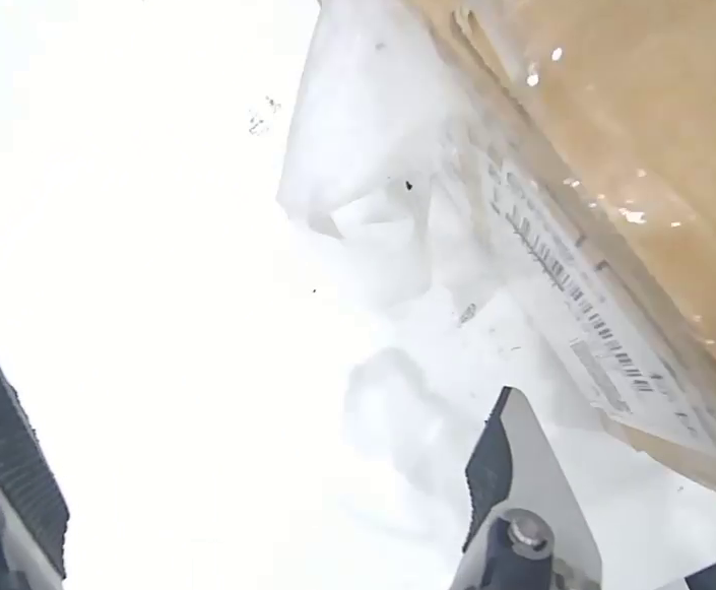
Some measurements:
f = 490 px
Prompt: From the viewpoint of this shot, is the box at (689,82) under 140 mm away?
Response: Yes.

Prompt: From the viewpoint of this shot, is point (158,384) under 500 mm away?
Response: Yes.

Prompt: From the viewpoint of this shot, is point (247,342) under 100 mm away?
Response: No.

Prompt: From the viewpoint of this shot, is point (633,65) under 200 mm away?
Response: Yes.

